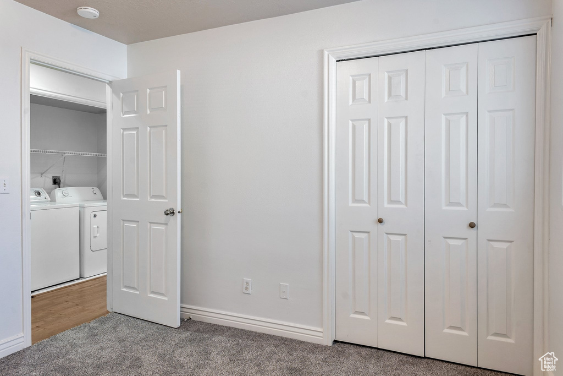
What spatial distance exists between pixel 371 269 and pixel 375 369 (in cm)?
60

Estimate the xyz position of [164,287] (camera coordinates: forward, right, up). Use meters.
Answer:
(2.73, -0.92, -0.78)

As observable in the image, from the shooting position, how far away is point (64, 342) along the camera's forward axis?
8.00 feet

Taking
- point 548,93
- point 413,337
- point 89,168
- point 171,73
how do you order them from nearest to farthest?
point 548,93, point 413,337, point 171,73, point 89,168

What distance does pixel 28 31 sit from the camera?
2.36 meters

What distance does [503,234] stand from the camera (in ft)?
6.66

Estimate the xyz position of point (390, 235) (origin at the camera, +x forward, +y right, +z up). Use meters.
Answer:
(2.30, 0.72, -0.31)

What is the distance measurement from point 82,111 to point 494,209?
501 cm

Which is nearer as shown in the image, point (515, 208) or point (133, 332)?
point (515, 208)

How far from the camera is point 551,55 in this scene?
185 cm

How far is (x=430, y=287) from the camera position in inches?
86.5

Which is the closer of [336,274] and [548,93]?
[548,93]

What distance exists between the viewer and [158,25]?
2.68m

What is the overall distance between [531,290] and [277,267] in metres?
1.56

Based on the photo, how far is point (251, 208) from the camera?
265 cm

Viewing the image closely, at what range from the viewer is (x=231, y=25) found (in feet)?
8.77

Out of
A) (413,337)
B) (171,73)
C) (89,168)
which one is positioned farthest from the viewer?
(89,168)

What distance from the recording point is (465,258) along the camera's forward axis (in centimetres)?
212

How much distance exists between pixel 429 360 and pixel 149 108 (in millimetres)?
2693

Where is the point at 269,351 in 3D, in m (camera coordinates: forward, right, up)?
(2.32, -0.08, -1.09)

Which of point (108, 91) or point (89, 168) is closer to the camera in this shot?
point (108, 91)

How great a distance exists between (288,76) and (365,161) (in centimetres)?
83

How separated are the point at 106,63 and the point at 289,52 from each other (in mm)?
1568
